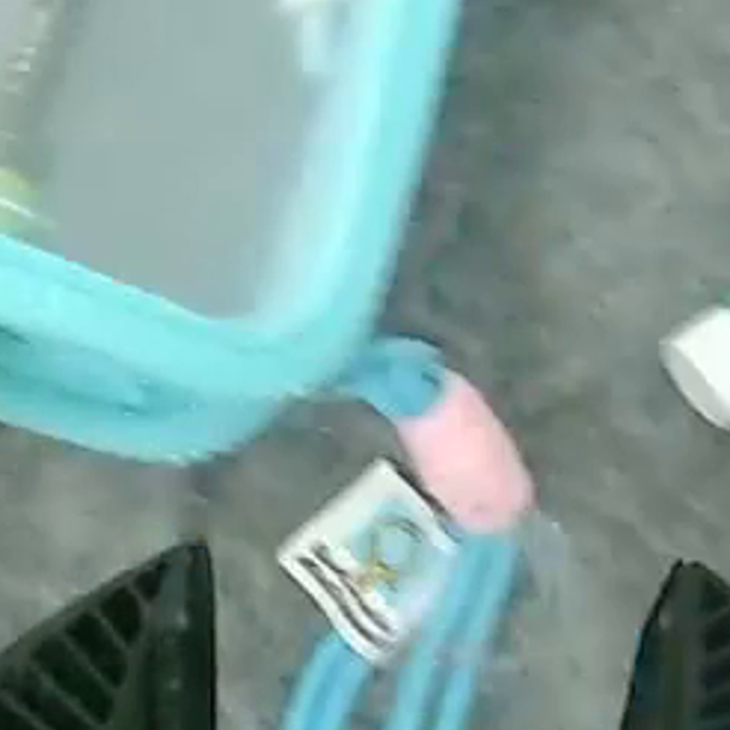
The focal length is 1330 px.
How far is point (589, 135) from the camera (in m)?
0.253
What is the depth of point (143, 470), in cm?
25.1
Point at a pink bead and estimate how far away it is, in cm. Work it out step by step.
Position in the image: (464, 455)
Endpoints: (424, 487), (505, 433)
Apparent span = sqrt((505 - 424)^2 + (487 - 433)^2) = 97 px
True span: about 1.6 cm
Depth = focal length * true span / apparent span = 1330 * 1.6 / 97 = 21.9 cm
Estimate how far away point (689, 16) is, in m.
0.253
